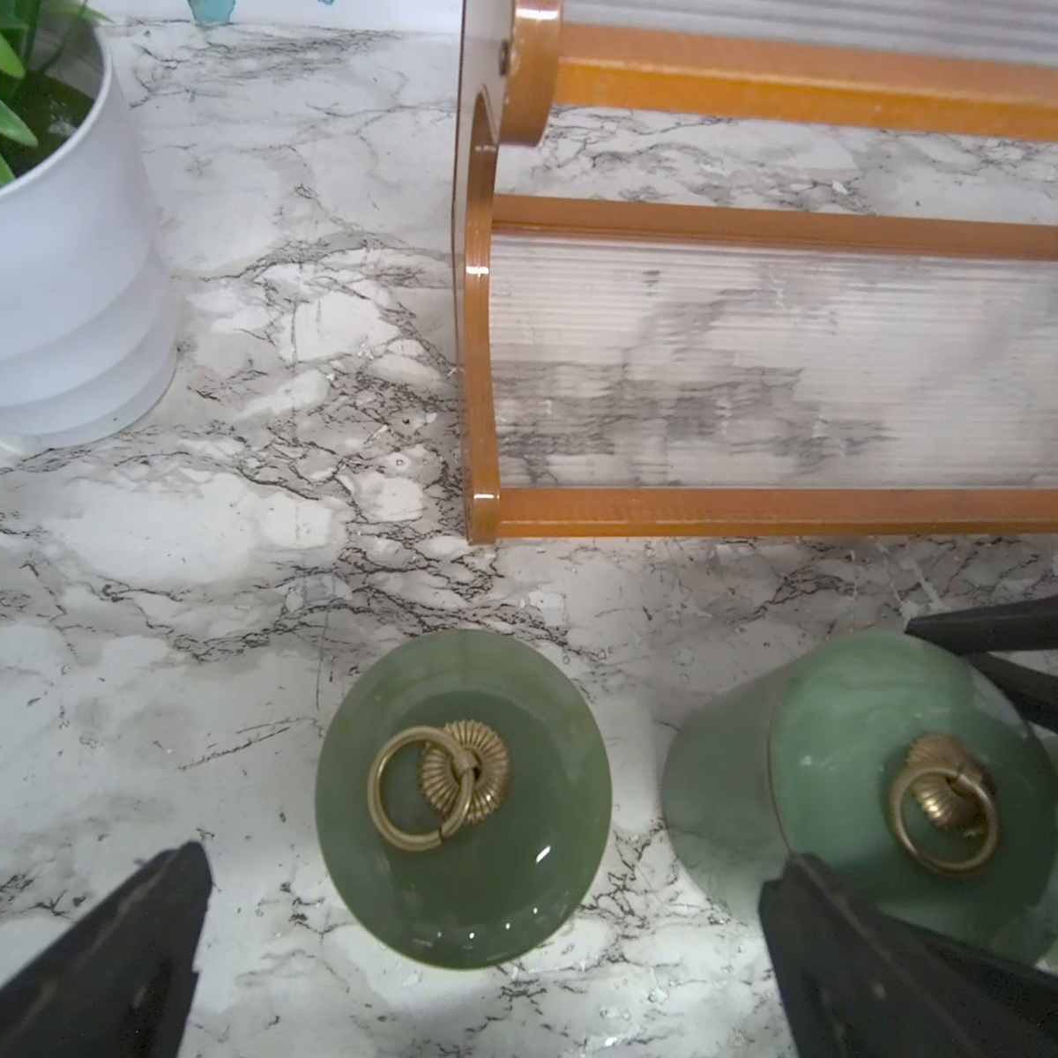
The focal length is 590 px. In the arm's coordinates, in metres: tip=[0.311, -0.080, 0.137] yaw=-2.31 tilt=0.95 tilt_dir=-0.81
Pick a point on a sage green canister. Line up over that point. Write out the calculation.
Sage green canister: at (869, 758)
Going straight down, the gripper lands at: (461, 871)
Offset right in the picture ≈ 0.088 m
Offset up in the picture ≈ 0.021 m
Picture right, in the arm's axes = (cos(yaw), sin(yaw)) = (cos(-2.31), sin(-2.31)) = (-0.674, -0.739)
Picture up, in the arm's axes = (-sin(yaw), cos(yaw)) = (0.739, -0.674)
Move = offset right × picture right + offset up × picture up = 0.088 × (-0.674, -0.739) + 0.021 × (0.739, -0.674) = (-0.044, -0.079) m
New position = tip + move = (0.311, -0.080) + (-0.044, -0.079) = (0.267, -0.159) m
Length of the move = √((-0.044)² + (-0.079)²) = 0.090 m
Lined up to begin with (within 0.02 m)? 0.090 ≥ 0.02, so no
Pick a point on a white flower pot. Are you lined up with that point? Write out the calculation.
White flower pot: at (5, 302)
Going straight down, the gripper lands at: (461, 871)
Offset right in the picture ≈ -0.143 m
Offset up in the picture ≈ 0.145 m
Picture right, in the arm's axes = (cos(yaw), sin(yaw)) = (cos(-2.31), sin(-2.31)) = (-0.674, -0.739)
Picture up, in the arm's axes = (-sin(yaw), cos(yaw)) = (0.739, -0.674)
Move = offset right × picture right + offset up × picture up = -0.143 × (-0.674, -0.739) + 0.145 × (0.739, -0.674) = (0.204, 0.008) m
New position = tip + move = (0.311, -0.080) + (0.204, 0.008) = (0.515, -0.072) m
Length of the move = √(0.204² + 0.008²) = 0.204 m
Lined up (within 0.02 m)? 0.204 ≥ 0.02, so no
